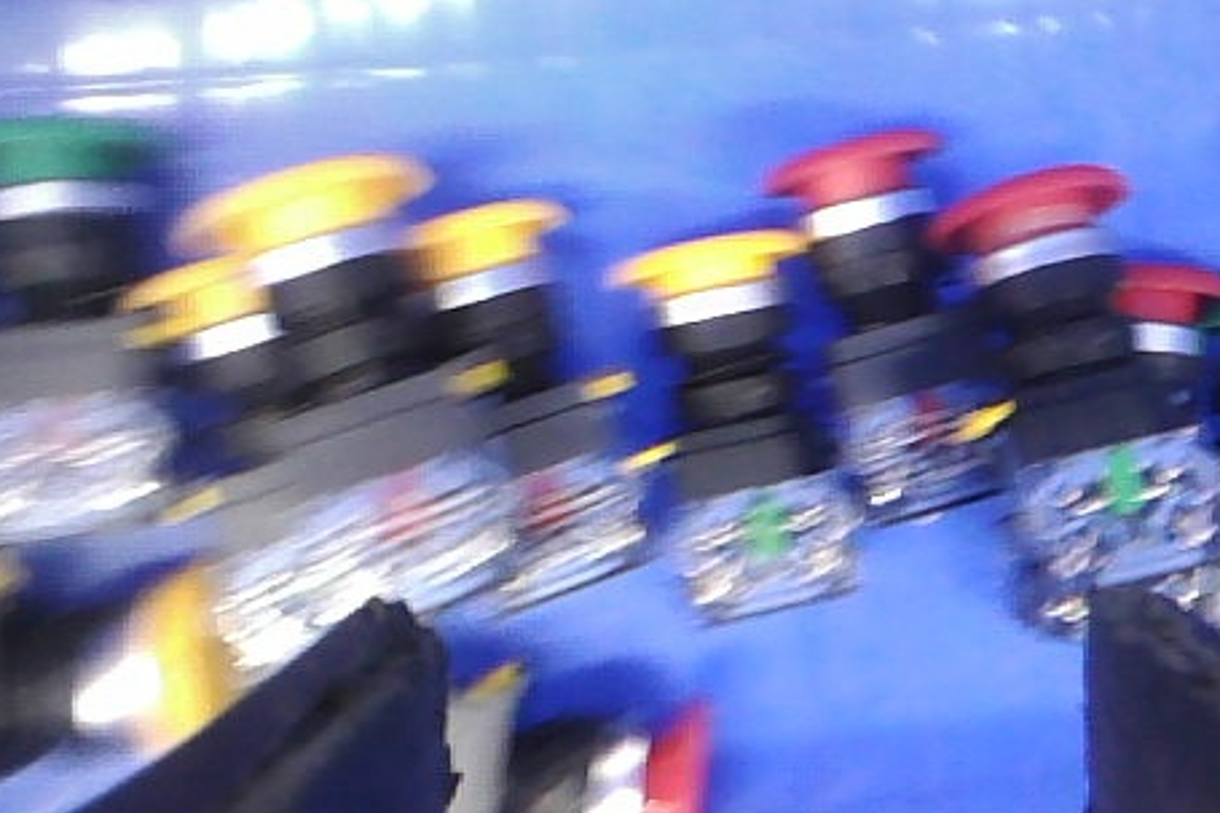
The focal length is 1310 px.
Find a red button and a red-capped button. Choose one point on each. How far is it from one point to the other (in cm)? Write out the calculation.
Red button: at (1159, 293), depth ≈ 26.5 cm
Red-capped button: at (859, 167), depth ≈ 26.4 cm
Difference across the image ≈ 6.6 cm
Depth difference = 26.5 - 26.4 = 0.1 cm
Distance = √(difference across the image² + depth difference²) = √(6.6² + 0.1²) = 6.6 cm
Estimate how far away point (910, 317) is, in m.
0.266
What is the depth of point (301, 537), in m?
0.220
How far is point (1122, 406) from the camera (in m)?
0.239
